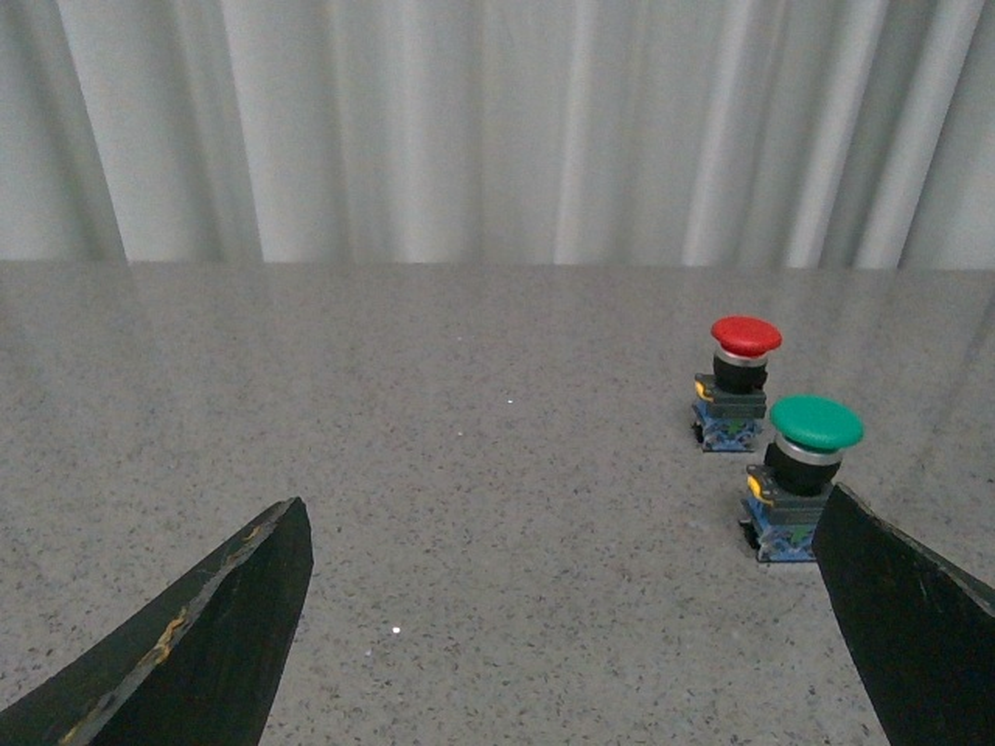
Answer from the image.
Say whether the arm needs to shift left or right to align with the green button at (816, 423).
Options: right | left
right
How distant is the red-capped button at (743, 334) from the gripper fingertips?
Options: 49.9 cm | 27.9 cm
27.9 cm
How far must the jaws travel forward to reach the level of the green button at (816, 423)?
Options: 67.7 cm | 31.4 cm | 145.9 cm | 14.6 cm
14.6 cm
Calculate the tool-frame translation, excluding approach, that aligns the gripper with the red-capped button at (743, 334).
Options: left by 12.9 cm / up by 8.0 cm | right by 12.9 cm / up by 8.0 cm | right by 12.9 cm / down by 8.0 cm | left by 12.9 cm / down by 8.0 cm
right by 12.9 cm / down by 8.0 cm
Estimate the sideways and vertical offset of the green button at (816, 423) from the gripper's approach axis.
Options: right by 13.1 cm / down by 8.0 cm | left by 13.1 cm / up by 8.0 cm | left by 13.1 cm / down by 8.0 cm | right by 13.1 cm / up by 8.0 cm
right by 13.1 cm / down by 8.0 cm
